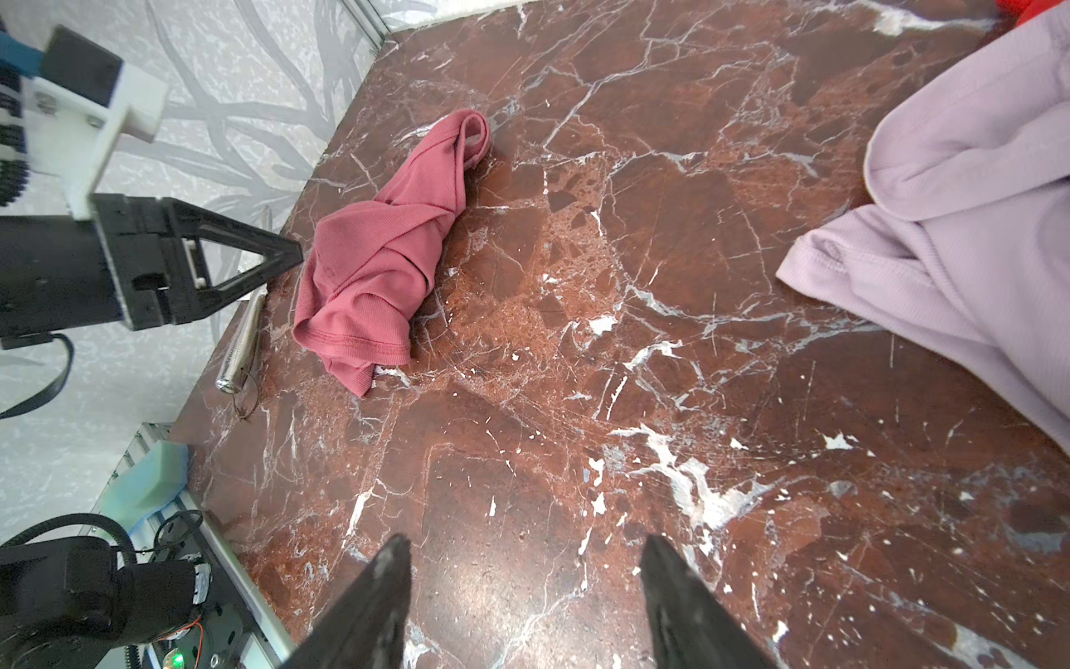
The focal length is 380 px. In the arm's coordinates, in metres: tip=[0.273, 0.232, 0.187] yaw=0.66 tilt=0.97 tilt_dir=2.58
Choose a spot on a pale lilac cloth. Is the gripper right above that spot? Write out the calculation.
Pale lilac cloth: at (945, 261)
Spot straight below the gripper: (644, 529)
Error right in the picture ≈ 0.175 m
Error up in the picture ≈ 0.120 m
Picture right, in the arm's axes = (cos(yaw), sin(yaw)) = (cos(0.66), sin(0.66)) = (0.790, 0.613)
Picture up, in the arm's axes = (-sin(yaw), cos(yaw)) = (-0.613, 0.790)
Move = error right × picture right + error up × picture up = 0.175 × (0.790, 0.613) + 0.120 × (-0.613, 0.790) = (0.065, 0.202) m
Target = tip + move = (0.273, 0.232) + (0.065, 0.202) = (0.338, 0.434) m
Distance to move = √(0.065² + 0.202²) = 0.212 m
Lined up (within 0.02 m)? 0.212 ≥ 0.02, so no
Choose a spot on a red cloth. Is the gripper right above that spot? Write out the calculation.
Red cloth: at (377, 247)
Spot straight below the gripper: (644, 529)
Error right in the picture ≈ -0.198 m
Error up in the picture ≈ 0.222 m
Picture right, in the arm's axes = (cos(yaw), sin(yaw)) = (cos(0.66), sin(0.66)) = (0.790, 0.613)
Picture up, in the arm's axes = (-sin(yaw), cos(yaw)) = (-0.613, 0.790)
Move = error right × picture right + error up × picture up = -0.198 × (0.790, 0.613) + 0.222 × (-0.613, 0.790) = (-0.293, 0.054) m
Target = tip + move = (0.273, 0.232) + (-0.293, 0.054) = (-0.020, 0.286) m
Distance to move = √((-0.293)² + 0.054²) = 0.298 m
Lined up (within 0.02 m)? 0.298 ≥ 0.02, so no
